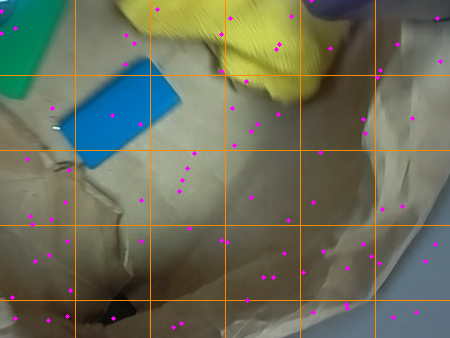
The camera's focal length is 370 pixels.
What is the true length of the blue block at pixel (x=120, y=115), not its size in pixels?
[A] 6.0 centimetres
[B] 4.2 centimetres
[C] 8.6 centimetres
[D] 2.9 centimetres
[A]

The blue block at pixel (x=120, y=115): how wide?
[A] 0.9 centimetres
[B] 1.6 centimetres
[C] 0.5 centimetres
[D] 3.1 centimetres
[D]

